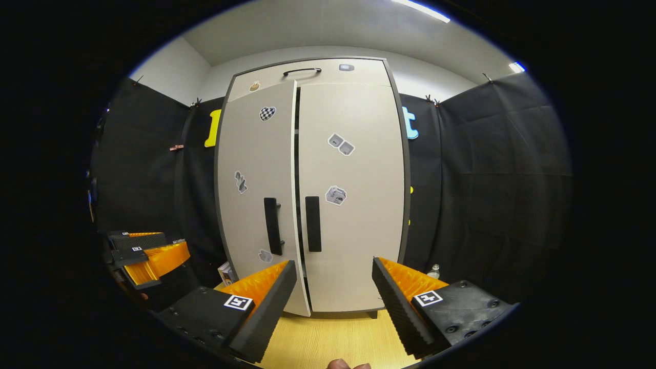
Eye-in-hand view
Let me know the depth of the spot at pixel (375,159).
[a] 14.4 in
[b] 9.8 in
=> [a] 14.4 in
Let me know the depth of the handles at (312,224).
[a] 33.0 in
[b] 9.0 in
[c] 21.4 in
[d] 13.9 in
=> [d] 13.9 in
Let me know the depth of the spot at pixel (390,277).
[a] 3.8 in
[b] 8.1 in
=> [a] 3.8 in
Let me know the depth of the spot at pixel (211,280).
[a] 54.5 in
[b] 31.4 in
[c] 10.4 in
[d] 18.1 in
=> [b] 31.4 in
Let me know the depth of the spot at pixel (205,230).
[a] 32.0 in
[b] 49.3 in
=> [a] 32.0 in
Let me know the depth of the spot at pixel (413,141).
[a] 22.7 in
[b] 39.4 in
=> [b] 39.4 in
